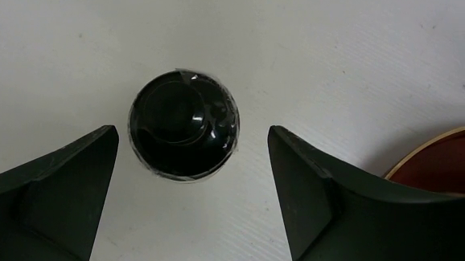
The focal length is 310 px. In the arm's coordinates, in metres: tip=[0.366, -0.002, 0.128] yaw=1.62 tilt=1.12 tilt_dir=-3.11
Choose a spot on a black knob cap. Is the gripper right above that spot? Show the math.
Black knob cap: at (183, 117)
Where the gripper would land: (191, 133)
Error right in the picture ~ -0.004 m
Error up in the picture ~ 0.005 m
Picture right, in the arm's axes = (cos(yaw), sin(yaw)) = (cos(1.62), sin(1.62)) = (-0.049, 0.999)
Picture up, in the arm's axes = (-sin(yaw), cos(yaw)) = (-0.999, -0.049)
Move = error right * picture right + error up * picture up = -0.004 * (-0.049, 0.999) + 0.005 * (-0.999, -0.049) = (-0.005, -0.004) m
Target = tip + move = (0.366, -0.002) + (-0.005, -0.004) = (0.361, -0.006) m
Length of the move = sqrt((-0.005)**2 + (-0.004)**2) = 0.006 m
Lined up (within 0.02 m)? 0.006 < 0.02, so yes
